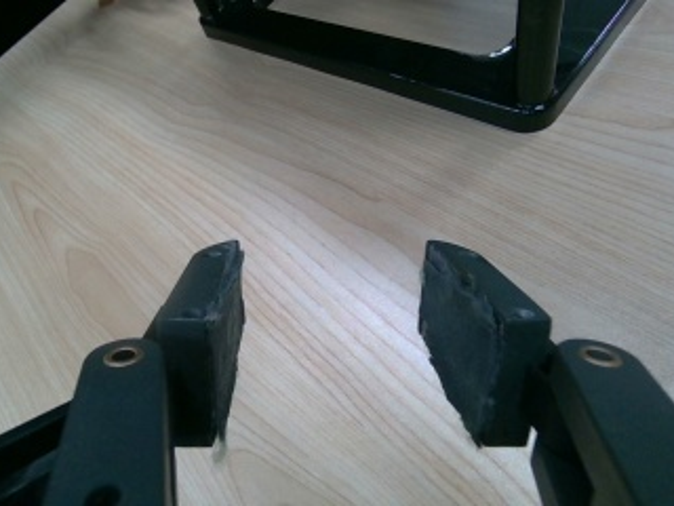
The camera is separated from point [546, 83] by 20.6 centimetres.
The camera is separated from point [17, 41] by 48.1 centimetres.
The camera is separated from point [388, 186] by 23.0 centimetres.
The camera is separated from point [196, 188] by 26.7 centimetres.
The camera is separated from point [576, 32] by 22.9 centimetres.
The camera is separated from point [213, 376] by 7.1 centimetres.
